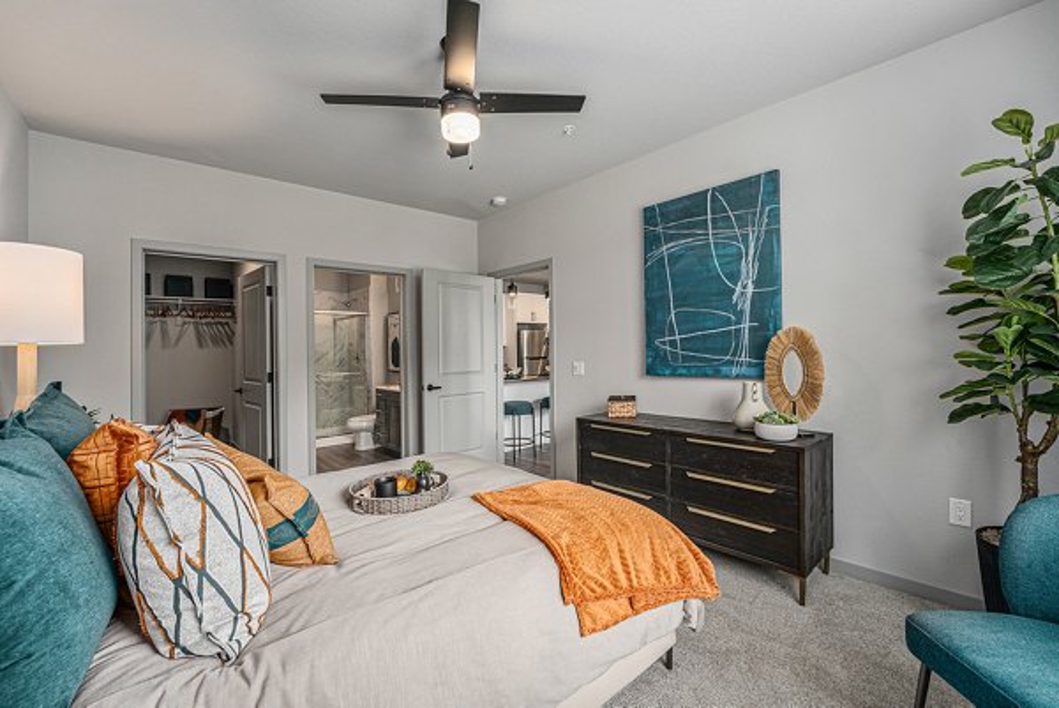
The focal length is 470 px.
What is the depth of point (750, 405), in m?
2.781
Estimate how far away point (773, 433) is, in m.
2.479
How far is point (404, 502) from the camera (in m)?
1.860
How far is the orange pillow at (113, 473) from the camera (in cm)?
118.8
